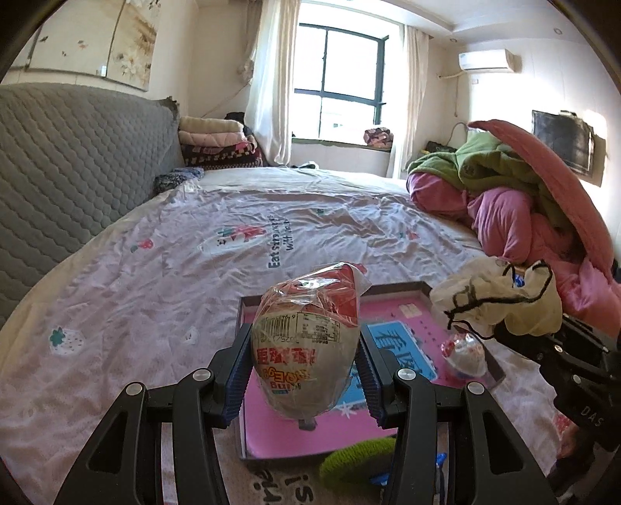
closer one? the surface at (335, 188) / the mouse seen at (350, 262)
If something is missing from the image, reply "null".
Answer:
null
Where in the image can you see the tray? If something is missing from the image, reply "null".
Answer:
(285, 439)
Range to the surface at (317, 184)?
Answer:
1169 millimetres.
